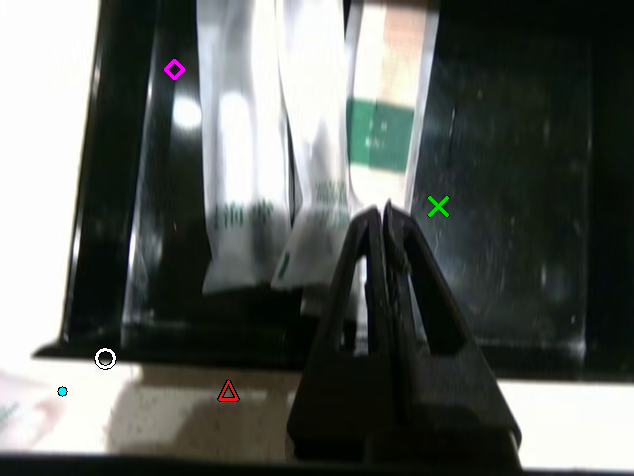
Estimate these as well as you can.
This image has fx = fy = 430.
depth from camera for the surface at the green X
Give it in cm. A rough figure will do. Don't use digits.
Twenty-two centimetres.

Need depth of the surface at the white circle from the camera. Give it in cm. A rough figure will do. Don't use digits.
Nineteen centimetres.

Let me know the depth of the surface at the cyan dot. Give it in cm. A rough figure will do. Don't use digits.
Nineteen centimetres.

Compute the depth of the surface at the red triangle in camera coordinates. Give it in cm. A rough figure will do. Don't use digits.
Nineteen centimetres.

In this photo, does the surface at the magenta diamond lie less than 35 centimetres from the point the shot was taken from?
Yes.

